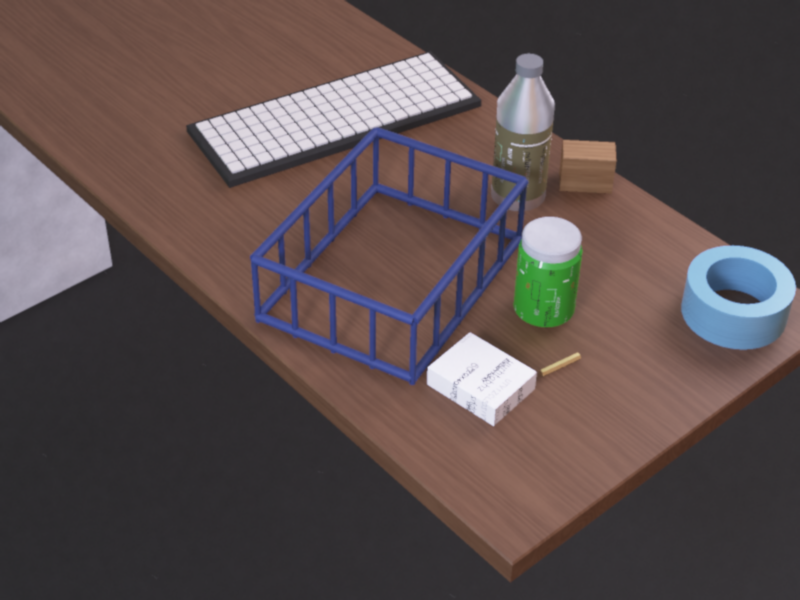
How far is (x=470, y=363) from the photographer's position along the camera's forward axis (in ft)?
4.864

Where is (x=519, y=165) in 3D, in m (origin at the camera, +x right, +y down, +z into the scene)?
(0.139, -0.156, 1.662)

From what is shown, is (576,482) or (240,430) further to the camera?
(240,430)

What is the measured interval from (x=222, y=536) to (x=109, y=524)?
0.178 metres

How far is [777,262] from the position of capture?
157.3cm

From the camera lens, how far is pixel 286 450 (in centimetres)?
233.3

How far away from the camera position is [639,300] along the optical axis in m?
1.596

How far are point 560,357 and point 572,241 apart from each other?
0.126 metres

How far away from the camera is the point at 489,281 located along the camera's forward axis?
1602mm

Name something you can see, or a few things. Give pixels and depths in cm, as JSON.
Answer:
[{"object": "block", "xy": [587, 166], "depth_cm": 170.9}]

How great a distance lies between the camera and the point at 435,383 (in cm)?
148.5

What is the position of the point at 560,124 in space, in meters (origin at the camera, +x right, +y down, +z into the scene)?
(0.337, -0.368, 3.005)

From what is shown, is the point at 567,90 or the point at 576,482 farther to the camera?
the point at 567,90

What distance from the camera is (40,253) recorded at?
251.8cm

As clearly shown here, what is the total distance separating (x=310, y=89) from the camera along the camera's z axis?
1.859 metres

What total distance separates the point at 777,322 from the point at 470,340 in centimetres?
33.0

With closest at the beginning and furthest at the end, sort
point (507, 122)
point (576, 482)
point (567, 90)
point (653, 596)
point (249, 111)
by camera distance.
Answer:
1. point (576, 482)
2. point (507, 122)
3. point (249, 111)
4. point (653, 596)
5. point (567, 90)
